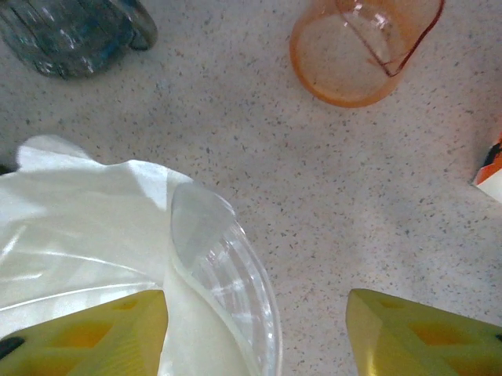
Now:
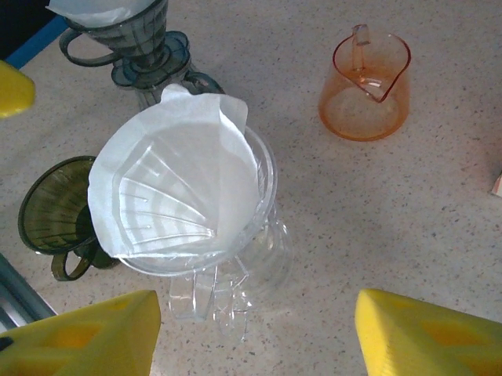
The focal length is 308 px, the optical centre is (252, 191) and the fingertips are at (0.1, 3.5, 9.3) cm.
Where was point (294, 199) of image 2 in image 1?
[252, 182]
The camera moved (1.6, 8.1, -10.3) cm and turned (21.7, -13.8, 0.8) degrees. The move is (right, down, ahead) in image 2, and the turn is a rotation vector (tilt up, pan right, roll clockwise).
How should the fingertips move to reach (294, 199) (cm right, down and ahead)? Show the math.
In image 1: (252, 182)
Lens distortion: small
With the camera's turn undone = (252, 182) rotated by (-21.7, 13.8, -0.8) degrees = (332, 305)
Disparity in y = 305 − 199 = 106 px
Pixels from centre = 305 − 191 = 114 px
Depth = (focal length × move down − pixels from centre × move ahead) ÷ disparity = (308 × 8.1 − 114 × (-10.3)) ÷ 106 = (2494.8 − (-1174.2)) ÷ 106 = 3669 ÷ 106 = 34.6 cm
Right of the camera = (x − centre x) × depth ÷ focal length = (294 − 252) × 34.6 ÷ 308 = 4.7 cm
Down from the camera = (y − centre y) × depth ÷ focal length = (199 − 191) × 34.6 ÷ 308 = 0.9 cm
Offset = (right, down, depth) − fingertips = (4.7, 0.9, 34.6) − (0.1, 3.5, 9.3) = (4.6, -2.6, 25.3) cm
If I closed now, would that point be between the fingertips? no
